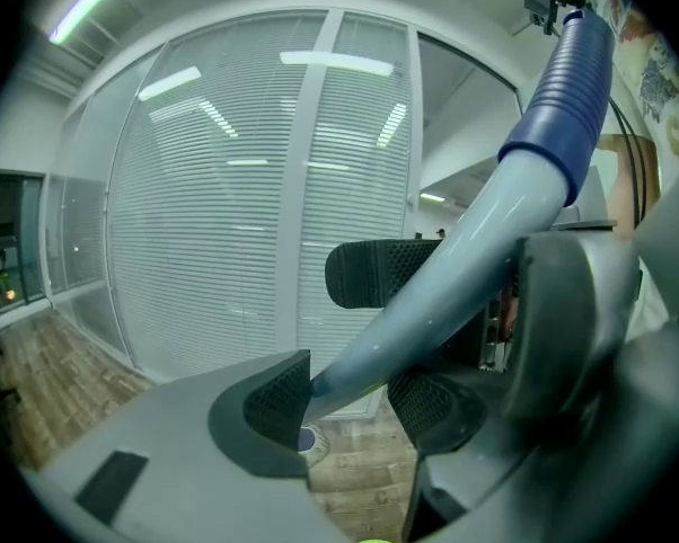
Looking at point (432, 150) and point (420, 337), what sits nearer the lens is point (420, 337).
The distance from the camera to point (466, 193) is 424.6cm.
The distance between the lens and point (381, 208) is 63.1cm.
